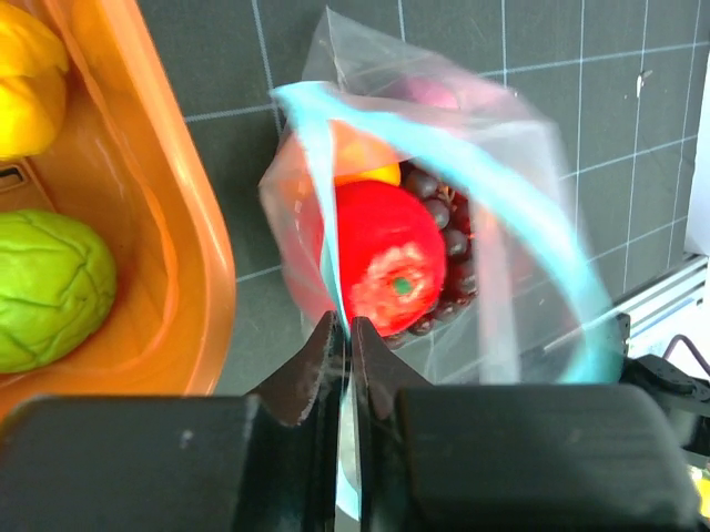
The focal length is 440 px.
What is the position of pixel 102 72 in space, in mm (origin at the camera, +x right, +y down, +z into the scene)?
(-103, -80, 175)

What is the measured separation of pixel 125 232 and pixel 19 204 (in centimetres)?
4.9

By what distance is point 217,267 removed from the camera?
12.3cm

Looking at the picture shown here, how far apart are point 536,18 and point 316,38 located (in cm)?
21.5

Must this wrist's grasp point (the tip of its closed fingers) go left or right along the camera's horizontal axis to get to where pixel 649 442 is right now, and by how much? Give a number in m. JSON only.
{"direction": "right", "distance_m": 0.025}

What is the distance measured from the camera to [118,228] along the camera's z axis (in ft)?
0.78

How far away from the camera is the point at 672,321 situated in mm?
645

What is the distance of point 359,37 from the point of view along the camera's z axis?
0.30 m

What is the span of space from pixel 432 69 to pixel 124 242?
252mm

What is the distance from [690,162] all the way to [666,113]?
3.98 inches

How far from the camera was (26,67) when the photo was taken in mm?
161

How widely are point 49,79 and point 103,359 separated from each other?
11.7 cm

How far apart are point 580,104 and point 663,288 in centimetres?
33.2

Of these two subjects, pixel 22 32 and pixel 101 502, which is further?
pixel 22 32

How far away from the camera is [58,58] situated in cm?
17.6

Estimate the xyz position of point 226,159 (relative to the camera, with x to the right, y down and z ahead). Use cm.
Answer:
(-8.3, -7.0, 28.0)

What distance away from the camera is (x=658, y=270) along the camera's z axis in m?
0.59

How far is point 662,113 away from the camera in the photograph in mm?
508

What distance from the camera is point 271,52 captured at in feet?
0.91

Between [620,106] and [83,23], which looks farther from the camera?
[620,106]

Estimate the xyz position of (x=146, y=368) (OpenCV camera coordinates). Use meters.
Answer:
(-0.076, 0.037, 0.158)

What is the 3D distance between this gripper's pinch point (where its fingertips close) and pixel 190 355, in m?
0.05

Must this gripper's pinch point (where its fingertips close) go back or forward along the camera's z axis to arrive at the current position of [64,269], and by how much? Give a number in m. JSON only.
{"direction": "forward", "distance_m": 0.029}

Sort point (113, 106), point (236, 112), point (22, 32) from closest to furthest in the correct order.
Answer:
point (22, 32) < point (113, 106) < point (236, 112)

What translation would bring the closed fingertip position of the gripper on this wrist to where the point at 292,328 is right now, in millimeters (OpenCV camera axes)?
(-45, 28, 184)

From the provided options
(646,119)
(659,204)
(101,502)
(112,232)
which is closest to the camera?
(101,502)

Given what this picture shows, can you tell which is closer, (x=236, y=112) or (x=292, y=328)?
(x=236, y=112)
